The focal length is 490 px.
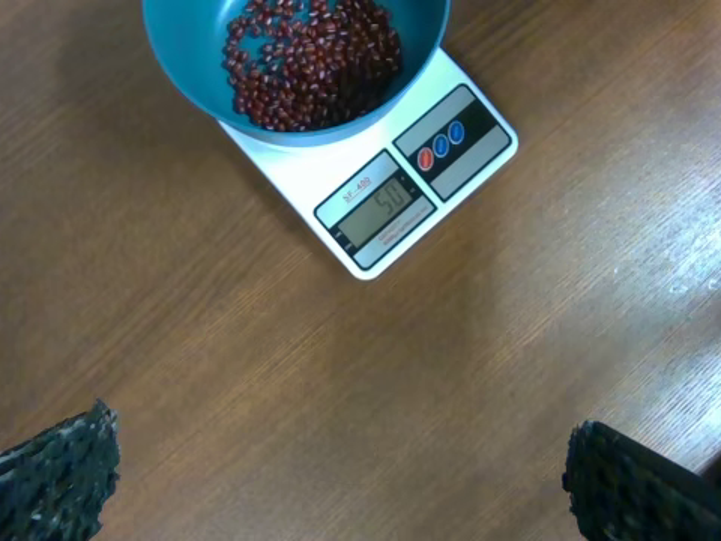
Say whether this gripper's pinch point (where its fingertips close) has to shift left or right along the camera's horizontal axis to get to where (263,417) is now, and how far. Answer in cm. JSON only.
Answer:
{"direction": "left", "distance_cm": 6.4}

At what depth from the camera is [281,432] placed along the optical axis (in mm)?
335

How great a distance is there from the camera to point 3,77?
1.194ft

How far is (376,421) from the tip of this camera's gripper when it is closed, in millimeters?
252

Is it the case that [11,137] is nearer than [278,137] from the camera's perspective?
No

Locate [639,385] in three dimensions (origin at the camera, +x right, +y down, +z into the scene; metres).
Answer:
(0.194, 0.080, 0.342)

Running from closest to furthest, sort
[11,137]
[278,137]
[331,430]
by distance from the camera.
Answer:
[278,137]
[331,430]
[11,137]

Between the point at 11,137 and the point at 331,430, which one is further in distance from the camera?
the point at 11,137

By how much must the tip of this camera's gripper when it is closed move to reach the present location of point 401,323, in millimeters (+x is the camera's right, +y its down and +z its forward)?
(32, 4, 249)

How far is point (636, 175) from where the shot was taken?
0.359 m

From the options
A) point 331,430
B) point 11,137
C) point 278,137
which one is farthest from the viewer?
point 11,137

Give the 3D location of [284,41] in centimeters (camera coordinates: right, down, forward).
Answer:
(-5.1, -15.3, 32.4)

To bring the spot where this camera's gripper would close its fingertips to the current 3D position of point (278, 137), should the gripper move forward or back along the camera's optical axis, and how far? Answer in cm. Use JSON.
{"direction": "forward", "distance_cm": 16.4}

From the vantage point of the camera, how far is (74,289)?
1.133 feet

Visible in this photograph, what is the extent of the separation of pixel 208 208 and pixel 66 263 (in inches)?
4.32

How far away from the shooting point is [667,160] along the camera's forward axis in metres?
0.361

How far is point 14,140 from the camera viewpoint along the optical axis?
1.175 feet

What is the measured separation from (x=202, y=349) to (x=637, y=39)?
0.398m

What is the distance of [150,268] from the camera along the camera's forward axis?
1.140ft

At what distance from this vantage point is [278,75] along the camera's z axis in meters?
0.321

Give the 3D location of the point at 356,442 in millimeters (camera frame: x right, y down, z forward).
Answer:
(-3, 118, 335)

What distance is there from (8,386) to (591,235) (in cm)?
42.9

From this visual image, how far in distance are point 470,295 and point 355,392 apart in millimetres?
106

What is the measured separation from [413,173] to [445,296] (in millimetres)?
89

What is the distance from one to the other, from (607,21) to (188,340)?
0.393 meters

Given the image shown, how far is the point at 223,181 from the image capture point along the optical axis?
0.356 metres
